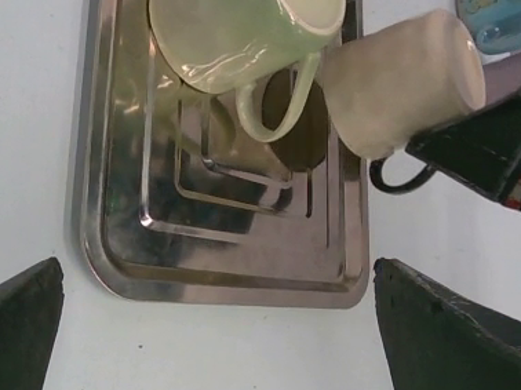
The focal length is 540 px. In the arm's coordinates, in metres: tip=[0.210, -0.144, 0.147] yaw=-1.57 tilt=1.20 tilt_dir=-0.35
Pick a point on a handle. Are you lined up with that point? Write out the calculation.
Handle: pixel (250, 120)
Where the gripper would land if lowered straight down: (17, 287)
Error right in the picture ≈ 0.142 m
Error up in the picture ≈ 0.112 m
Picture right, in the arm's axes = (cos(yaw), sin(yaw)) = (cos(-1.57), sin(-1.57)) = (0.001, -1.000)
Picture up, in the arm's axes = (-sin(yaw), cos(yaw)) = (1.000, 0.001)
Move = error right * picture right + error up * picture up = 0.142 * (0.001, -1.000) + 0.112 * (1.000, 0.001) = (0.112, -0.142) m
Target = tip + move = (0.210, -0.144) + (0.112, -0.142) = (0.322, -0.286) m
Distance to move = sqrt(0.112^2 + (-0.142)^2) = 0.181 m
Lined up (within 0.02 m)? 0.181 >= 0.02, so no
